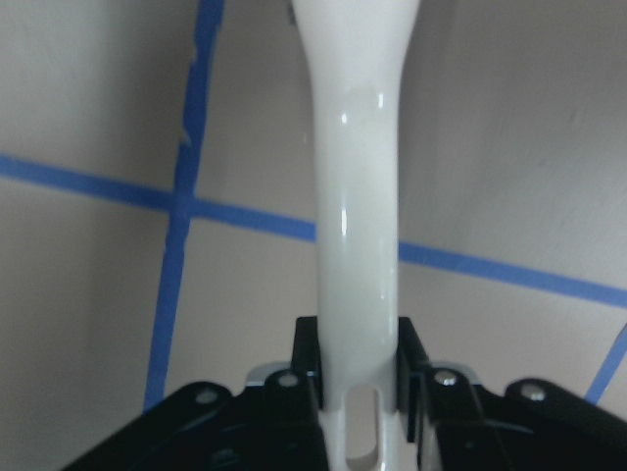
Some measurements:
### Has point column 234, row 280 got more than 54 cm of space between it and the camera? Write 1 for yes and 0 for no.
0

